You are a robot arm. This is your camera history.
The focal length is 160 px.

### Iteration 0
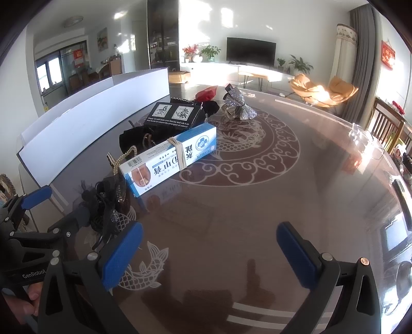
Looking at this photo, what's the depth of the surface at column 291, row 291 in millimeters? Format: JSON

{"result_mm": 107}

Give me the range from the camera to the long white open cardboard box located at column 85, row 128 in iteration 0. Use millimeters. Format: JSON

{"result_mm": 254}


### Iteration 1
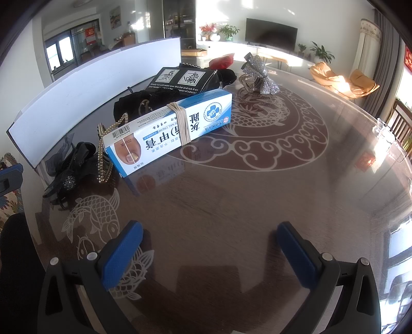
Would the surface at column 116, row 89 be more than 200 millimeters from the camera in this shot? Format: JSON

{"result": true}

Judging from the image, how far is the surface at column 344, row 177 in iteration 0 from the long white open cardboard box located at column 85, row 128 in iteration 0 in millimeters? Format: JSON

{"result_mm": 529}


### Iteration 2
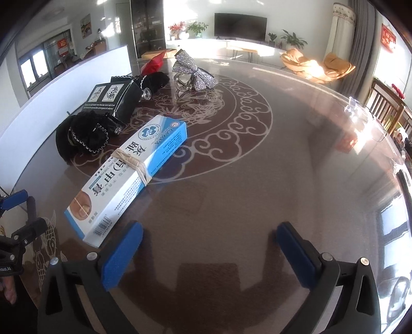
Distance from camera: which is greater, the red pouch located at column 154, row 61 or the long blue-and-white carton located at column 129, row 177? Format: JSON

{"result": "red pouch"}

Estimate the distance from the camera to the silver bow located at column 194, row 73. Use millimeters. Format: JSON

{"result_mm": 217}

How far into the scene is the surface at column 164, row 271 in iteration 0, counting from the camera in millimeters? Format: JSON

{"result_mm": 127}

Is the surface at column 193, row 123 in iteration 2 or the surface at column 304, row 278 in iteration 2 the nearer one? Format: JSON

{"result": "surface at column 304, row 278 in iteration 2"}


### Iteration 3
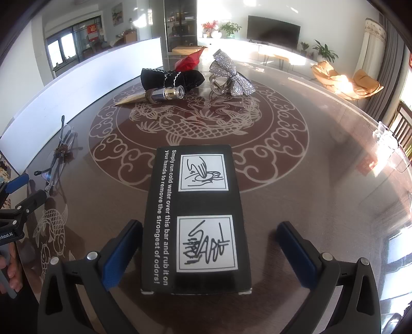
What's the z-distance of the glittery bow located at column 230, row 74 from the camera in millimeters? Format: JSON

{"result_mm": 203}

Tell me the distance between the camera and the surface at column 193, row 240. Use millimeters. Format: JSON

{"result_mm": 77}

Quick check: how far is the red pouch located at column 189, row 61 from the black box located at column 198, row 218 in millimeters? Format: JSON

{"result_mm": 234}

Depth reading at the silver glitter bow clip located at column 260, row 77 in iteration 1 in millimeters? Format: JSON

{"result_mm": 229}

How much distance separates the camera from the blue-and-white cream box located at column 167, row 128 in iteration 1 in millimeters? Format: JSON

{"result_mm": 140}

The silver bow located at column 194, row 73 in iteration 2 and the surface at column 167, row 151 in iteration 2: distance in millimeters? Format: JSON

{"result_mm": 162}

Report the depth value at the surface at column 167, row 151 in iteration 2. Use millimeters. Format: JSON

{"result_mm": 143}

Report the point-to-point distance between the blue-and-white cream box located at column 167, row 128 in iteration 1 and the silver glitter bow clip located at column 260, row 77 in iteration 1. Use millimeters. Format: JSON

{"result_mm": 204}

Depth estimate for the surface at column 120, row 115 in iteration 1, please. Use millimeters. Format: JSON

{"result_mm": 176}

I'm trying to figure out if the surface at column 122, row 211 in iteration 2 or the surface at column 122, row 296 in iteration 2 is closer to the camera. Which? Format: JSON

{"result": "surface at column 122, row 296 in iteration 2"}

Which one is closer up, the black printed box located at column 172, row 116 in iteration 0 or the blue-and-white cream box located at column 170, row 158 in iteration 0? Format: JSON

{"result": "blue-and-white cream box"}

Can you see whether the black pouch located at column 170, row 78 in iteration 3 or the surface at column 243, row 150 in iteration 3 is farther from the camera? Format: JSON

{"result": "black pouch located at column 170, row 78 in iteration 3"}

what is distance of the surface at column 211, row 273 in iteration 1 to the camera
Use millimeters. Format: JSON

{"result_mm": 95}

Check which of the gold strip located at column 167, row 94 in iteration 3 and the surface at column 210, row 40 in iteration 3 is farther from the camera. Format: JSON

{"result": "surface at column 210, row 40 in iteration 3"}

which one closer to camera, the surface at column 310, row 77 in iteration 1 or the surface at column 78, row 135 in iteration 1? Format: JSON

{"result": "surface at column 78, row 135 in iteration 1"}

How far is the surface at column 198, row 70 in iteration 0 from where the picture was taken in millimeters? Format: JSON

{"result_mm": 2590}

